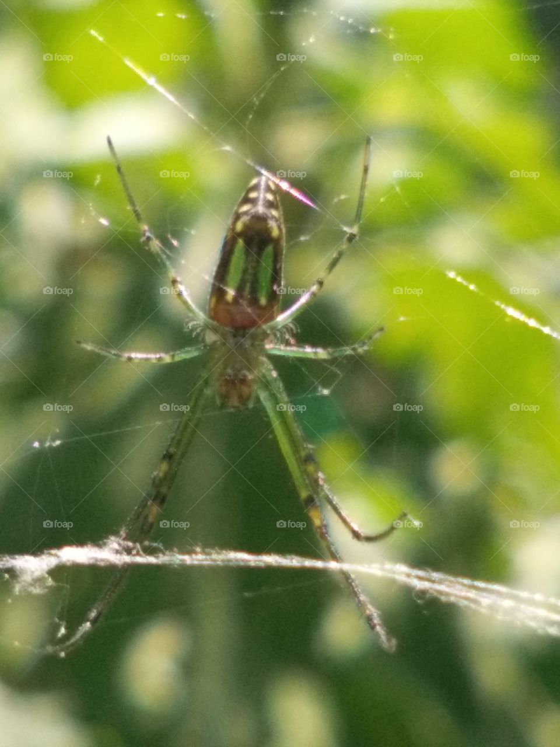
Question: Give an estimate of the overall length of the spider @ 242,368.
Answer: 0.028 m.

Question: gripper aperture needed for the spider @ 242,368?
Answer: 0.015 m.

